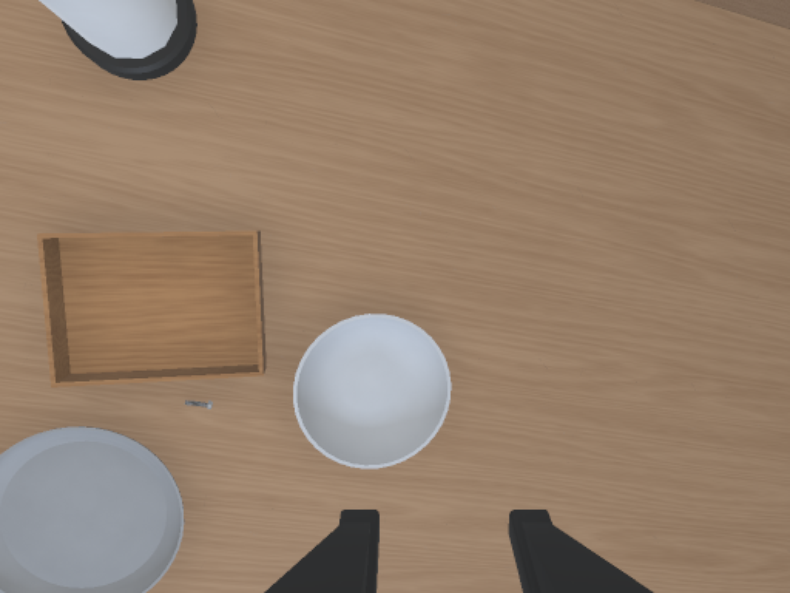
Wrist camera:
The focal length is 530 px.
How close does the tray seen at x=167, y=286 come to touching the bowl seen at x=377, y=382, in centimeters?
2.5

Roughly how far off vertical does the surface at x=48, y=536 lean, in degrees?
90

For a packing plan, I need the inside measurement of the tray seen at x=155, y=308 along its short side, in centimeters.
10.6

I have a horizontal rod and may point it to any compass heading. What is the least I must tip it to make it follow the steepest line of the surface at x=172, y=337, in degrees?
0

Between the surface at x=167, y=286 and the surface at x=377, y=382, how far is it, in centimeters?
18.7

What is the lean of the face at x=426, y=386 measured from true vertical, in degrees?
49

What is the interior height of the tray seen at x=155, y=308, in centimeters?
2.5

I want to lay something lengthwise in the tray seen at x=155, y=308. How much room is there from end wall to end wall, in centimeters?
14.6

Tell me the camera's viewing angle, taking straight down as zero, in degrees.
11

